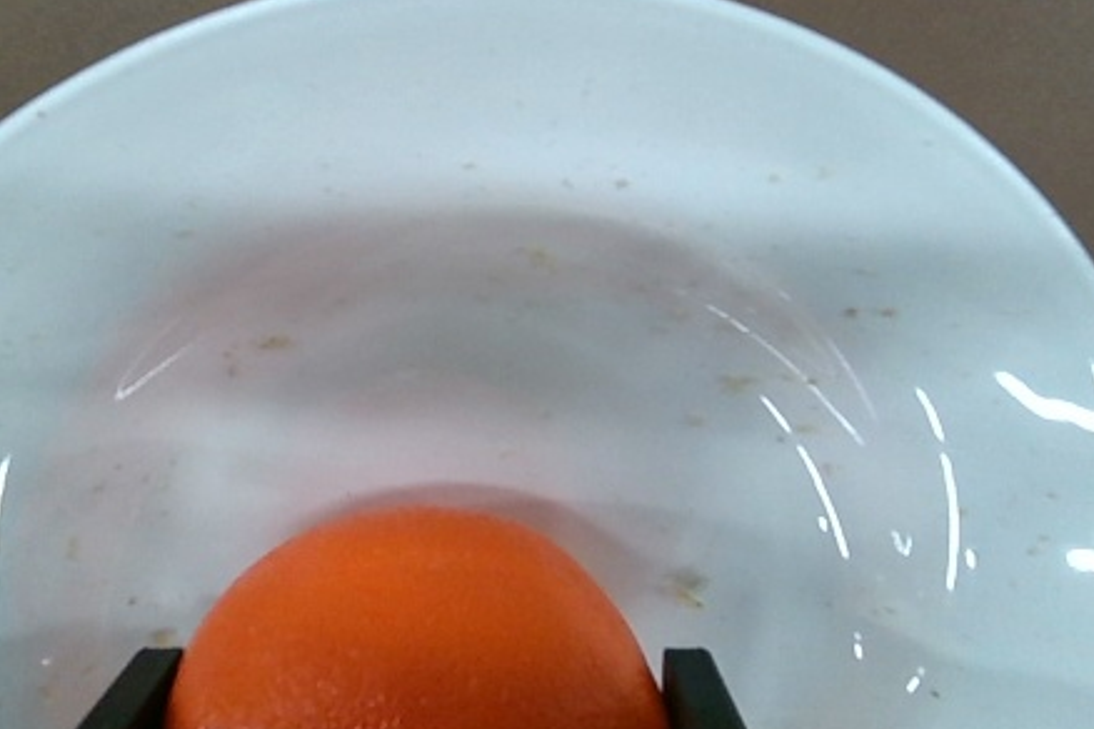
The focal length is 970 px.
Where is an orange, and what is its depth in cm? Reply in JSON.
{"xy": [420, 705], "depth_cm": 11.7}
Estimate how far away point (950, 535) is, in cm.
16.3
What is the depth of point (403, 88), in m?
0.138
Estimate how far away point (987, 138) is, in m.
0.167
